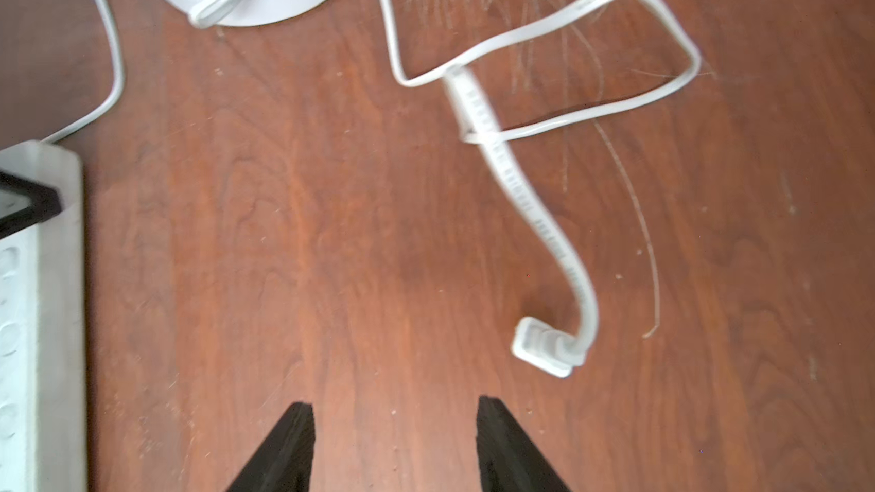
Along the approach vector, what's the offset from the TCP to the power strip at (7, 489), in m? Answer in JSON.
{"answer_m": 0.043}
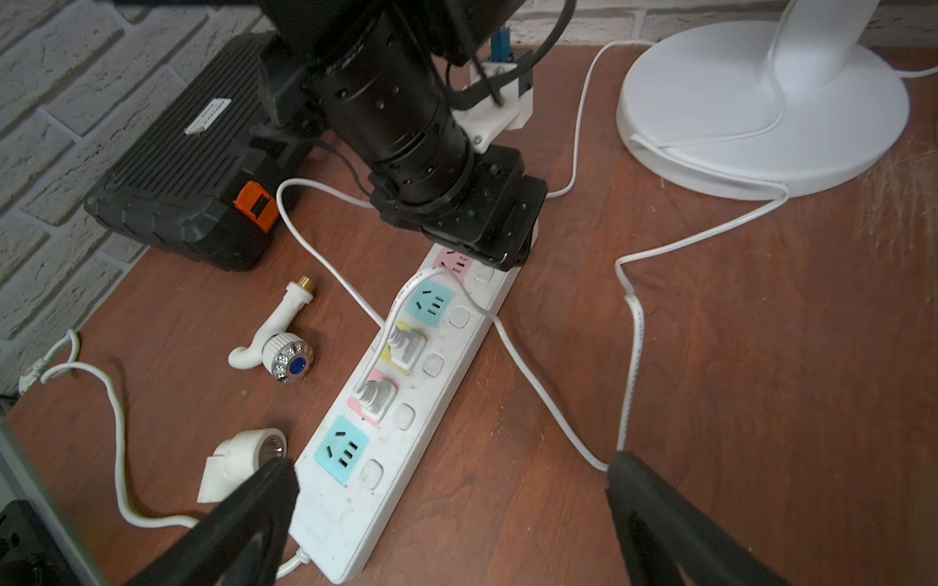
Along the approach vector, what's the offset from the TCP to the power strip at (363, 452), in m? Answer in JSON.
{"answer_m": 0.099}
